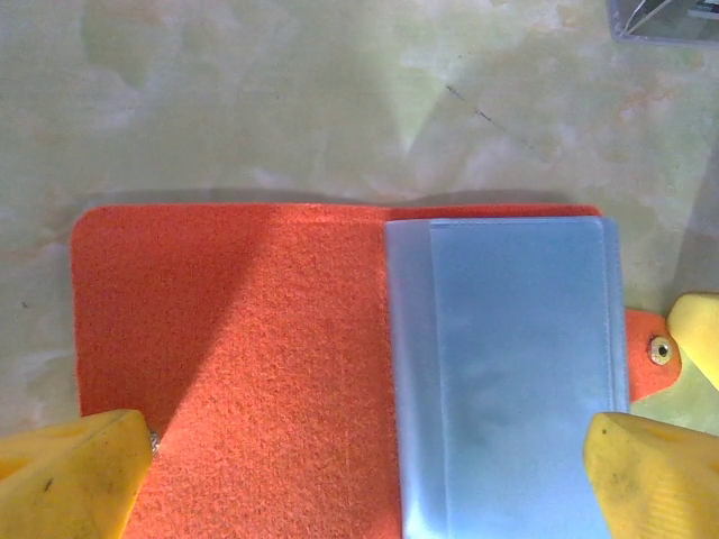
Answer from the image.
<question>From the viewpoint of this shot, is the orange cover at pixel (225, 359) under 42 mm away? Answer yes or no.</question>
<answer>no</answer>
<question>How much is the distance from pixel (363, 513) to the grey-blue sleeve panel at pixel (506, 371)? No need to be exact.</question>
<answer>about 52 mm</answer>
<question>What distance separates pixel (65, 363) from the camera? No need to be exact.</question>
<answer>about 94 mm</answer>
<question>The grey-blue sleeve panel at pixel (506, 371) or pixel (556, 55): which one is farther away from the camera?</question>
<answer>pixel (556, 55)</answer>
